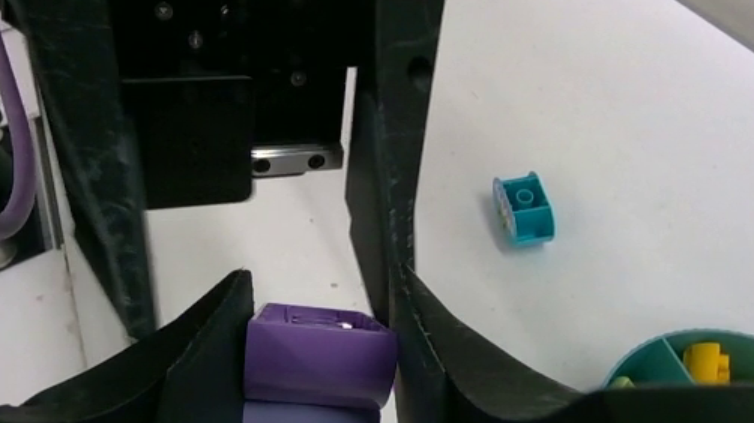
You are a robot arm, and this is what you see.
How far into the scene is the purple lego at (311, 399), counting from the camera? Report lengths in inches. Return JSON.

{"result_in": 5.0}

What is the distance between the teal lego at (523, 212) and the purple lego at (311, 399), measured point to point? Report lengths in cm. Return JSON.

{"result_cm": 36.6}

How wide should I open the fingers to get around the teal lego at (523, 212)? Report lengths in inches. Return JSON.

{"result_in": 1.5}

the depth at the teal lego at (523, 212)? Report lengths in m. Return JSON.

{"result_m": 0.461}

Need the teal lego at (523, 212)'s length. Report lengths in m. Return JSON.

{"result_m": 0.054}

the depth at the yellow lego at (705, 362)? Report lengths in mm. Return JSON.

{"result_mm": 332}

